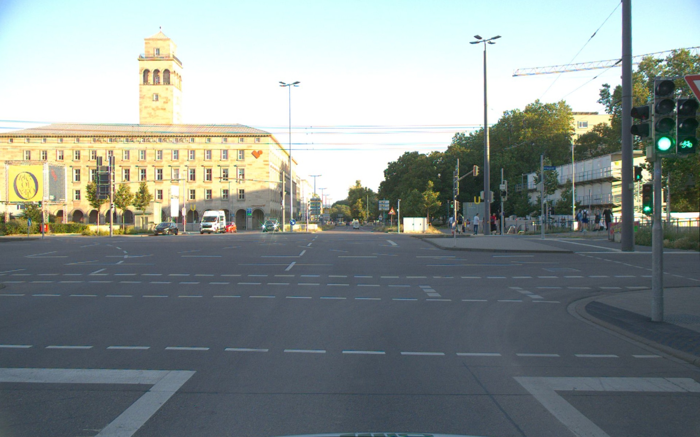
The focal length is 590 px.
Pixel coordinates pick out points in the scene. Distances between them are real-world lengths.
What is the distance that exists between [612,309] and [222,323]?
6917 millimetres

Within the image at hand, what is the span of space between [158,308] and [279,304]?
213cm

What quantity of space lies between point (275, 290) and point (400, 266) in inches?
261

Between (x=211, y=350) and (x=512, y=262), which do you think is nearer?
(x=211, y=350)

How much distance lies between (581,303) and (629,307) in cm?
93

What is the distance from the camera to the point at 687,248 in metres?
25.3

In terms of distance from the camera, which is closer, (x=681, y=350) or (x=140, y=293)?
(x=681, y=350)

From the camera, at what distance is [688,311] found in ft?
34.0

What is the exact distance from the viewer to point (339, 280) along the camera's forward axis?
49.0 ft

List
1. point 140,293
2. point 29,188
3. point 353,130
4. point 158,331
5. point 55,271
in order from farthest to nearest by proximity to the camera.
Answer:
point 29,188, point 353,130, point 55,271, point 140,293, point 158,331

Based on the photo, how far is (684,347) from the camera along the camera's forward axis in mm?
7383

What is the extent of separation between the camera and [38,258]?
79.1 feet

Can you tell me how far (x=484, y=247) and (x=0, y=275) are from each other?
18144 millimetres

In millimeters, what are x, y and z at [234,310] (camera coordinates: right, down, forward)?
(-2096, 1574, 10176)

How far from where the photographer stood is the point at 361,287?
13537 millimetres

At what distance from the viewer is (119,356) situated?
6759mm

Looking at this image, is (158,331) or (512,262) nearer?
(158,331)

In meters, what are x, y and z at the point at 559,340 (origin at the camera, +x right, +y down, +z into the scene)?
(2.77, 1.62, 7.97)

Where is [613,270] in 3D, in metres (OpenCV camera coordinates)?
(7.47, 1.54, 17.08)

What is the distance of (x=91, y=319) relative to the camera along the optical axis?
925cm

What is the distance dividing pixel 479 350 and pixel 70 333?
18.0ft

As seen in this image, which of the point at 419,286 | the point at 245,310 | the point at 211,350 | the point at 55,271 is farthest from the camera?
the point at 55,271

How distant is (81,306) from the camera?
10467mm
